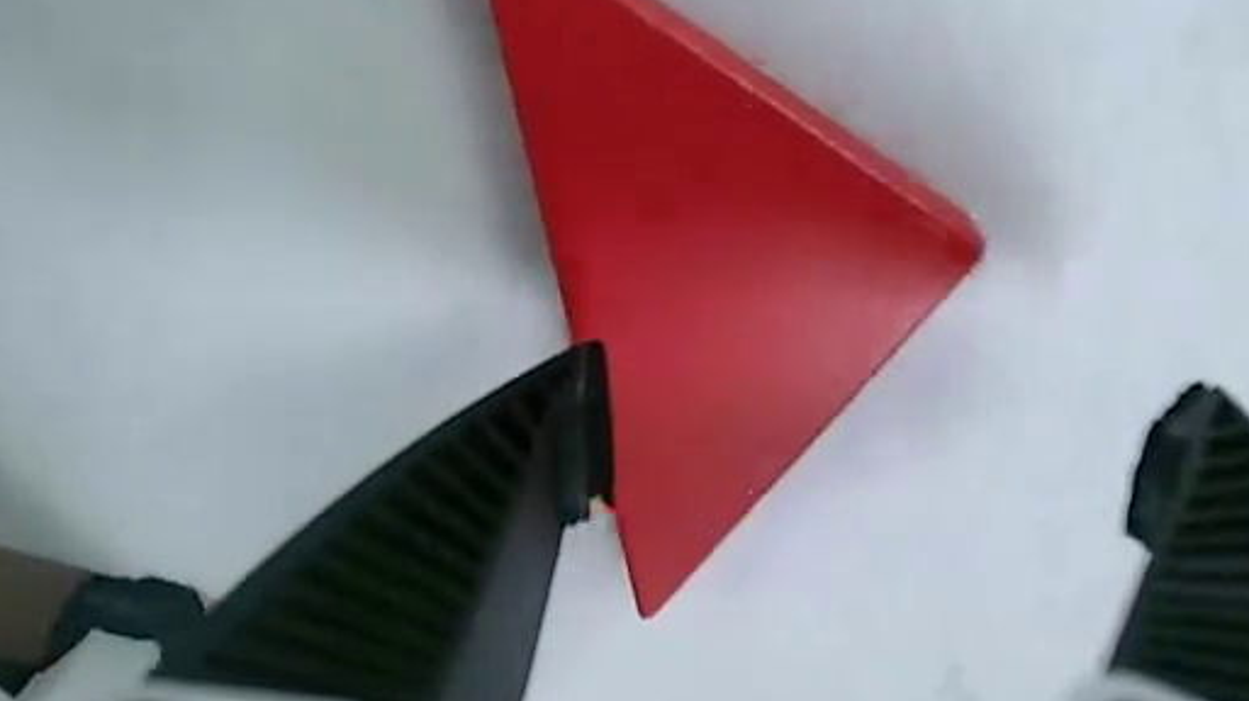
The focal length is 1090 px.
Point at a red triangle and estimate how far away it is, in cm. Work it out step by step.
Location: (746, 256)
Opposite edges: (551, 254), (896, 168)
Size in the image = √((896 - 551)² + (254 - 168)²) = 356 px
Real size ≈ 4.0 cm
Depth = focal length · real size / size in the image = 1090 · 4.0 / 356 = 12.2 cm
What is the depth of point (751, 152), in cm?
12.1
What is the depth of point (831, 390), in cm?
13.2
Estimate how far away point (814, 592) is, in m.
0.156
